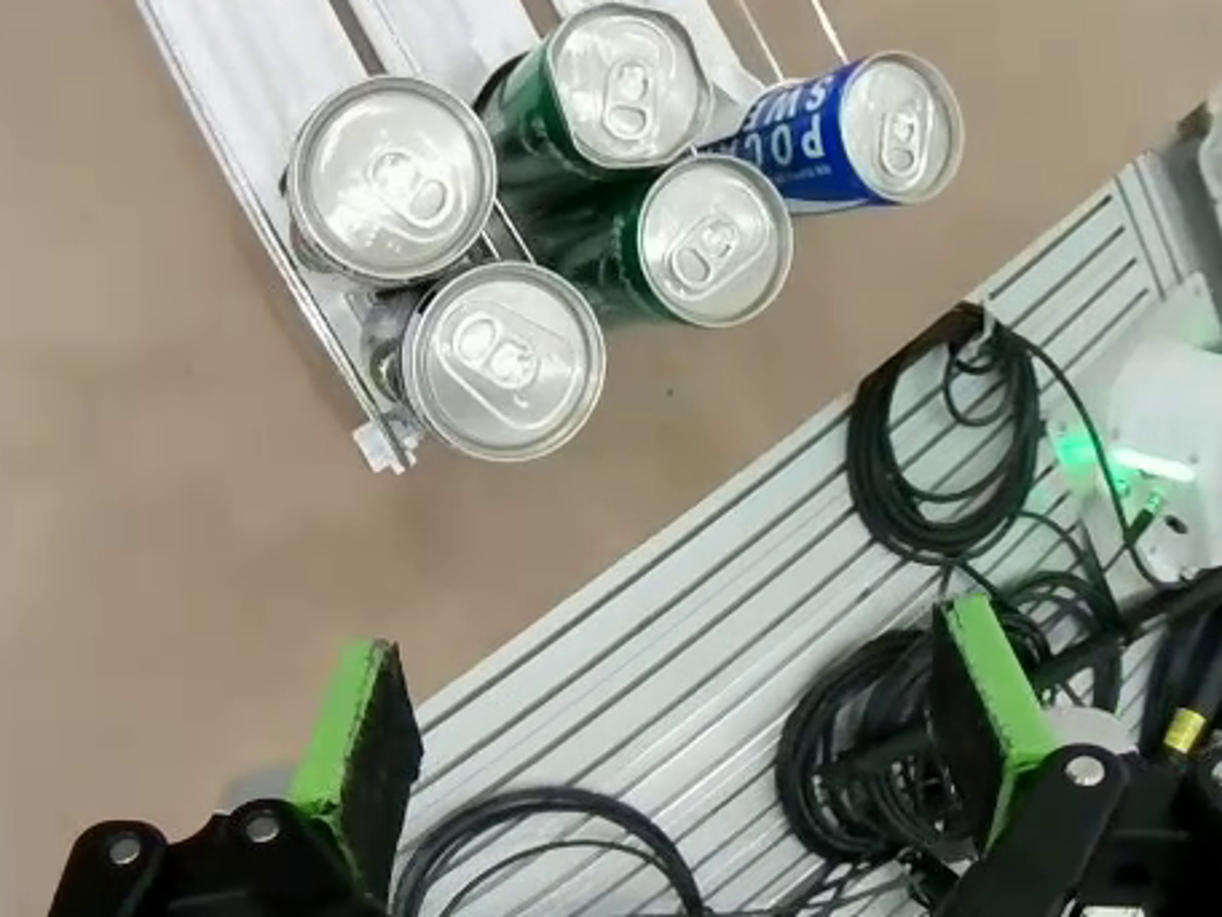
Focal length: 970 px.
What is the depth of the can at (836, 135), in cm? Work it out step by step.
True span ≈ 4.4 cm
Edges: (822, 77), (854, 204)
Apparent span = √((854 - 822)² + (204 - 77)²) = 131 px
Depth = focal length · true span / apparent span = 970 · 4.4 / 131 = 32.6 cm
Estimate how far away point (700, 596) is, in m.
0.609
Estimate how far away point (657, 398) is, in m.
0.435
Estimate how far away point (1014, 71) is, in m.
0.518
